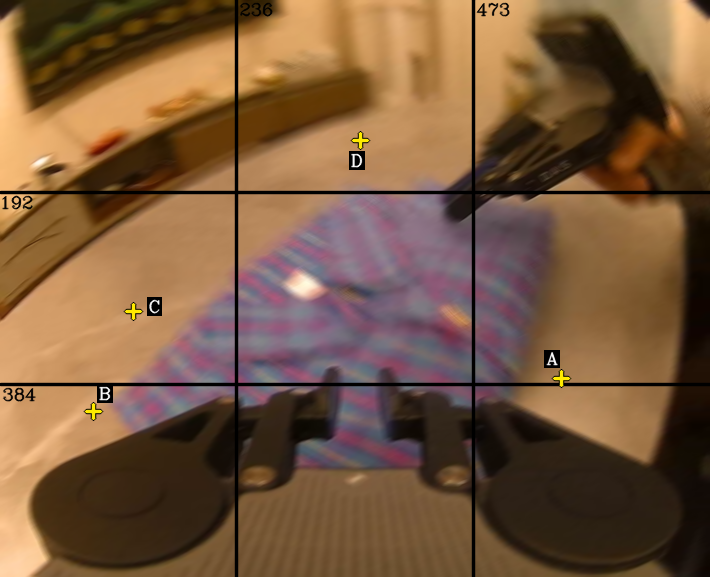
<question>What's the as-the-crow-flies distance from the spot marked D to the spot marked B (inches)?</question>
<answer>21.9 in</answer>
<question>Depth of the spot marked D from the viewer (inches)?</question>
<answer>21.0 in</answer>
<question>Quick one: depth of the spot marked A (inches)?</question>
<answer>7.9 in</answer>
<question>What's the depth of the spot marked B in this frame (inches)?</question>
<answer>8.8 in</answer>
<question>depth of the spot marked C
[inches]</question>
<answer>11.9 in</answer>
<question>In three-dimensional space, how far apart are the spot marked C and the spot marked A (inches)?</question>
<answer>15.9 in</answer>
